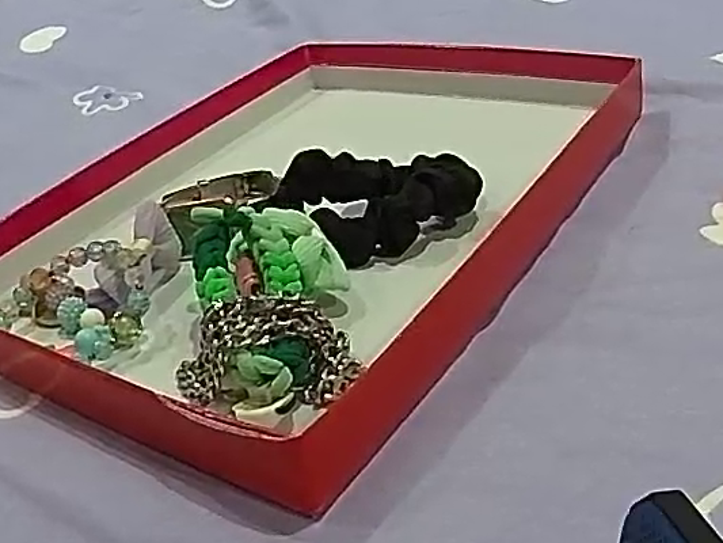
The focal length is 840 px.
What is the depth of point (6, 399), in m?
0.28
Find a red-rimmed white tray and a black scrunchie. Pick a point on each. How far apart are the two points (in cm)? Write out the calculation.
Red-rimmed white tray: pixel (539, 120), depth ~ 40.3 cm
Black scrunchie: pixel (426, 193), depth ~ 31.5 cm
Difference across the image ~ 8.8 cm
Depth difference = 40.3 - 31.5 = 8.8 cm
Total distance = sqrt(difference across the image**2 + depth difference**2) = sqrt(8.8**2 + 8.8**2) = 12.4 cm
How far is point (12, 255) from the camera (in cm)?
36.8
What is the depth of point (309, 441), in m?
0.20
